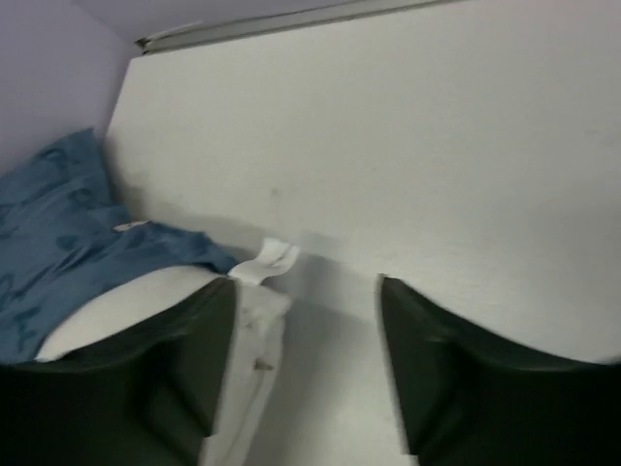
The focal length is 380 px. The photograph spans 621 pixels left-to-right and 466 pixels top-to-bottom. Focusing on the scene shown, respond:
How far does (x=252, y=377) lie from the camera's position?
336 mm

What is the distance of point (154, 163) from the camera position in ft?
2.10

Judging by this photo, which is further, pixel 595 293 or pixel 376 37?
pixel 376 37

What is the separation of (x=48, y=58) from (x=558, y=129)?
0.82 metres

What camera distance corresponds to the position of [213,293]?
118 mm

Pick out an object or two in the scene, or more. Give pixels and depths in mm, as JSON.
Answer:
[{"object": "small white fabric tag", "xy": [267, 257], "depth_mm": 411}]

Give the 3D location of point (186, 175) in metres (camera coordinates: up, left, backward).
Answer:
(0.093, 0.188, -0.594)

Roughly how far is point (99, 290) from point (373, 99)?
36.8 cm

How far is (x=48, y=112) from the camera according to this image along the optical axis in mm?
708

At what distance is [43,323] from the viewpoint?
39.4cm

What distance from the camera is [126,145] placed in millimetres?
692

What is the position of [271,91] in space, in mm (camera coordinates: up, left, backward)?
(202, 51, -537)

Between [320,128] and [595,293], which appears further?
[320,128]

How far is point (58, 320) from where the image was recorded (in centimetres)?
38.5

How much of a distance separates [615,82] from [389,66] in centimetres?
21.9

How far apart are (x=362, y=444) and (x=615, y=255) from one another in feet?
0.94

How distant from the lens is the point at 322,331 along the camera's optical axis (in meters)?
0.42

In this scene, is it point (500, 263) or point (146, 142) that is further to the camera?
point (146, 142)
